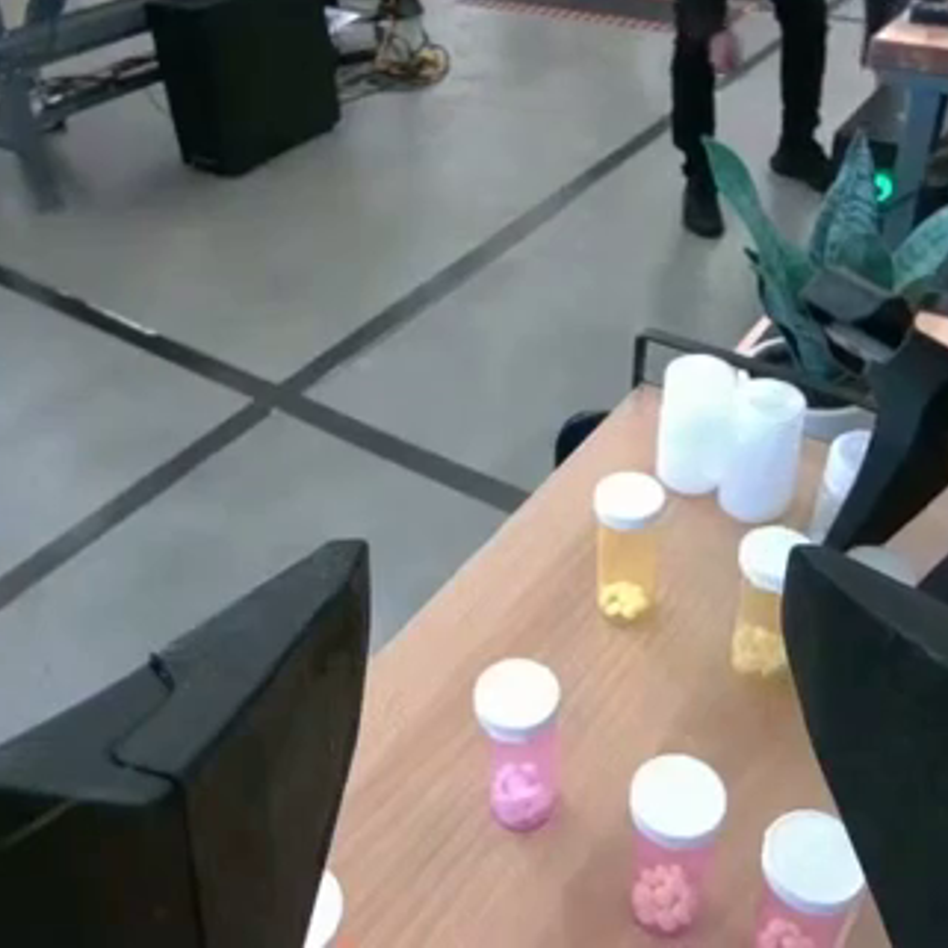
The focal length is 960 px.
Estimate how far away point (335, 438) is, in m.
2.157
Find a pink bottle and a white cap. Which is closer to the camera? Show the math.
Pink bottle: pixel (518, 686), depth: about 29.9 cm
White cap: pixel (674, 798), depth: about 26.7 cm
Compare the depths: 26.7 < 29.9
Answer: white cap
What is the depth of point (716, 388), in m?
0.430
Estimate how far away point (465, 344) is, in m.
2.456
